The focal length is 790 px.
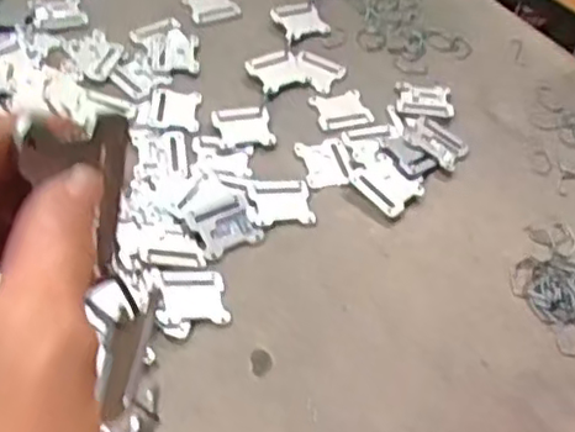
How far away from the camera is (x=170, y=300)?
55.8 centimetres

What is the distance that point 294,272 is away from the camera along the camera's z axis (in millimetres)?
597

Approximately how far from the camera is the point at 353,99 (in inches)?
28.84

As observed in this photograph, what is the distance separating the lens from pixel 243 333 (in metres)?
0.56

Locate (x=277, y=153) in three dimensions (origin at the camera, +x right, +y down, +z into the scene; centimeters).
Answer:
(-0.9, -5.3, 67.7)

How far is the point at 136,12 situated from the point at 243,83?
0.14 m

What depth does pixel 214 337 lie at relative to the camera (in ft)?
1.82

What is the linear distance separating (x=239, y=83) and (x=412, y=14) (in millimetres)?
215

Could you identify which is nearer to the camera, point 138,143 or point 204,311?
point 204,311

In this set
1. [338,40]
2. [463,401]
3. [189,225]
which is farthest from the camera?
[338,40]

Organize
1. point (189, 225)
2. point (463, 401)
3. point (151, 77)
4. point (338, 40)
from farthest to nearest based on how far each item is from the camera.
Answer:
point (338, 40), point (151, 77), point (189, 225), point (463, 401)

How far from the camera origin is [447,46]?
0.81m

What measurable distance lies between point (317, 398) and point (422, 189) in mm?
213

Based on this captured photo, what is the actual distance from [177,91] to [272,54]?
0.342 feet

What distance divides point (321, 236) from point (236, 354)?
128 millimetres

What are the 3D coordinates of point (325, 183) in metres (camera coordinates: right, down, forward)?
(0.031, -0.027, 0.660)

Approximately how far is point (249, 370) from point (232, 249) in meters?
0.10

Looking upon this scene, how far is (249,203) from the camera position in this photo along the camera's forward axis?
627mm

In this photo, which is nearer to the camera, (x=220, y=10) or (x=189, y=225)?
(x=189, y=225)

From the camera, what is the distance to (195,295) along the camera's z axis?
1.857ft

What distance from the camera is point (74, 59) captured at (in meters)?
0.73

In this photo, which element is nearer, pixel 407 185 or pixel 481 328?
pixel 481 328

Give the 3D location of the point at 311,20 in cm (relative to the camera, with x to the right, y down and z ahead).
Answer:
(2.4, -19.4, 79.5)
